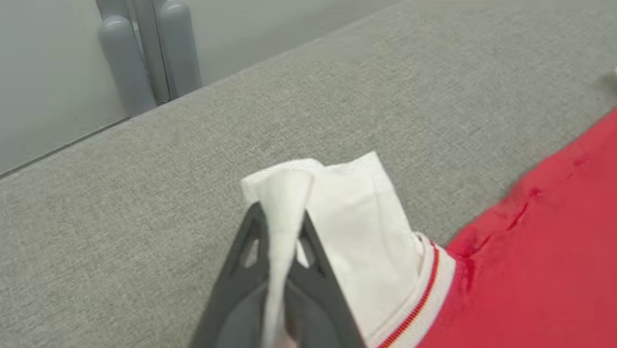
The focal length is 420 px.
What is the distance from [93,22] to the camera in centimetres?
43.3

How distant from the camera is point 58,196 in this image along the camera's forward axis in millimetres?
195

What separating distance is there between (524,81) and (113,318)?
0.286 metres

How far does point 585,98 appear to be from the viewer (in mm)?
289

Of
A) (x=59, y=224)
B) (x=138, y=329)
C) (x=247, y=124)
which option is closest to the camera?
(x=138, y=329)

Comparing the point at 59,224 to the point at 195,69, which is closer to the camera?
the point at 59,224

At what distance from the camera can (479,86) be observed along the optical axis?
0.282 metres

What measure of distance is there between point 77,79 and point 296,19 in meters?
0.314

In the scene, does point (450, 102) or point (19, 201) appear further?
point (450, 102)

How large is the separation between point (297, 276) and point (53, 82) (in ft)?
1.592

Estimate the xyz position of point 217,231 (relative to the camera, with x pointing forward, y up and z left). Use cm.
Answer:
(19.4, -2.7, 4.3)

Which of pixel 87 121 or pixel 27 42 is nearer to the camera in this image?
pixel 27 42

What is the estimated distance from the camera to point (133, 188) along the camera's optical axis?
20.3 centimetres

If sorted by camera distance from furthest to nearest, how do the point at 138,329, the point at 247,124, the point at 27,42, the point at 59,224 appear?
the point at 27,42 → the point at 247,124 → the point at 59,224 → the point at 138,329

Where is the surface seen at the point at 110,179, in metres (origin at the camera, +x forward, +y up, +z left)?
(0.205, -0.003, 0.103)

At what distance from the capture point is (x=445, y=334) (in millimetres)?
178

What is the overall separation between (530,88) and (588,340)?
165mm

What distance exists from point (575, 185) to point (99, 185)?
254 mm

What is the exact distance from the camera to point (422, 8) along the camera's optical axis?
34.1 cm

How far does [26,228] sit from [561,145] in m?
0.295

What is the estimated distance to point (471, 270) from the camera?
0.197m

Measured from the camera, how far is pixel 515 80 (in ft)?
0.955

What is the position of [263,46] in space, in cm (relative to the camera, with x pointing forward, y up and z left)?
(61.5, 18.8, 6.6)
